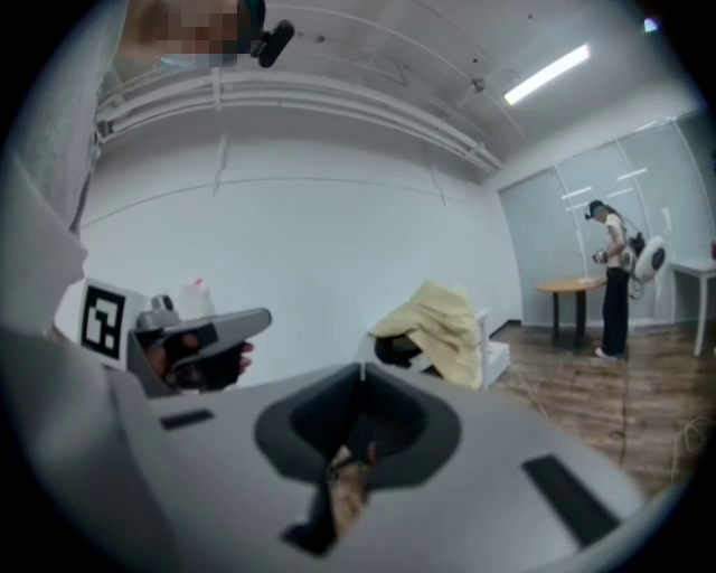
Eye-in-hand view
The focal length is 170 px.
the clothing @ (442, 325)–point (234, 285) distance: 1.29 m
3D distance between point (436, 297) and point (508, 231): 3.08 m
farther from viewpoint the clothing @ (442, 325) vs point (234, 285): Point (234, 285)
